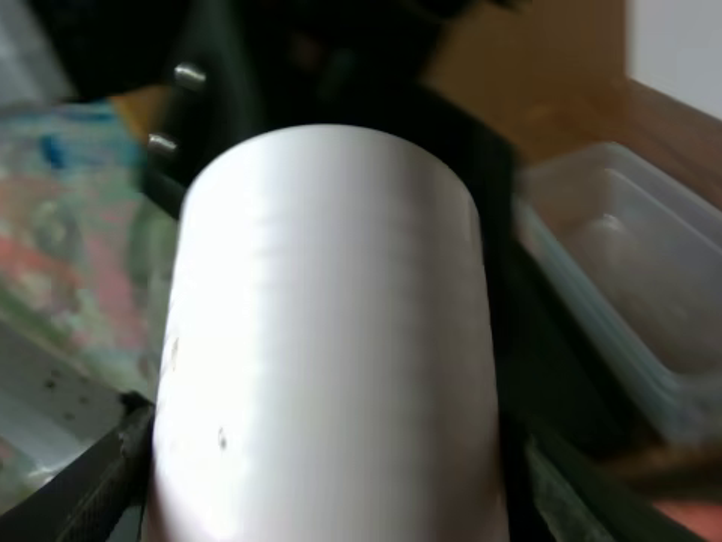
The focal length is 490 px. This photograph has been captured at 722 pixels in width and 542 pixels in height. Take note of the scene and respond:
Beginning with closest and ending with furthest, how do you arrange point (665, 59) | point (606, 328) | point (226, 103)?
point (226, 103) → point (606, 328) → point (665, 59)

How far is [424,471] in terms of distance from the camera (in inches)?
2.94

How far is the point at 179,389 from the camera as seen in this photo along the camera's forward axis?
8.2 centimetres

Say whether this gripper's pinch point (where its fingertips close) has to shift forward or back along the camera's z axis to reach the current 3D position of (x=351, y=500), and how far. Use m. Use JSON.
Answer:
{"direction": "back", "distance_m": 0.025}

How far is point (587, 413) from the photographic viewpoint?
17.27 inches

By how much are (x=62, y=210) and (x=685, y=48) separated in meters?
1.059

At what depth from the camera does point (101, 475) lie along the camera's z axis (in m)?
0.075

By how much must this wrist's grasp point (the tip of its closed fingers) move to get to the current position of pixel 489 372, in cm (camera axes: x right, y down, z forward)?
(3.0, -1.5, 0.1)

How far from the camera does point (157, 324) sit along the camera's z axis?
1.063m

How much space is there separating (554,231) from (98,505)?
0.626 metres

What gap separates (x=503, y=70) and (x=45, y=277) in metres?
0.959

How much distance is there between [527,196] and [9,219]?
0.907 metres

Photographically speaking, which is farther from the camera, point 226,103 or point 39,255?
point 39,255

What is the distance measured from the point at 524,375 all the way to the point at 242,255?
1.491 ft

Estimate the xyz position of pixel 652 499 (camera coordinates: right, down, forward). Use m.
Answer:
(0.216, 0.170, 0.372)

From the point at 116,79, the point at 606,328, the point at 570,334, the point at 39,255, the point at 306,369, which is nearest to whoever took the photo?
the point at 306,369

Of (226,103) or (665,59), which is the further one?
(665,59)

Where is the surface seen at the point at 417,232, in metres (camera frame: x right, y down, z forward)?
(0.010, -0.007, 0.090)

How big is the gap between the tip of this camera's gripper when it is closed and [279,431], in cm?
2.5

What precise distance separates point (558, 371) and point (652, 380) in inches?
4.57

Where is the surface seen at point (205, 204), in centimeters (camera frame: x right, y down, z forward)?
(-3.1, -1.3, 9.5)

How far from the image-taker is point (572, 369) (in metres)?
0.475

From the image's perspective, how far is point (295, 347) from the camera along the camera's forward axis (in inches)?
3.03

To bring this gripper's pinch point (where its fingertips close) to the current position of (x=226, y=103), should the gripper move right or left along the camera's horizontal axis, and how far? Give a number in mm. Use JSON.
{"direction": "left", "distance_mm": 28}

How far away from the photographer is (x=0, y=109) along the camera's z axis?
203mm

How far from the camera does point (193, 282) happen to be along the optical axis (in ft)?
0.294

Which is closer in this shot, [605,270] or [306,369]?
[306,369]
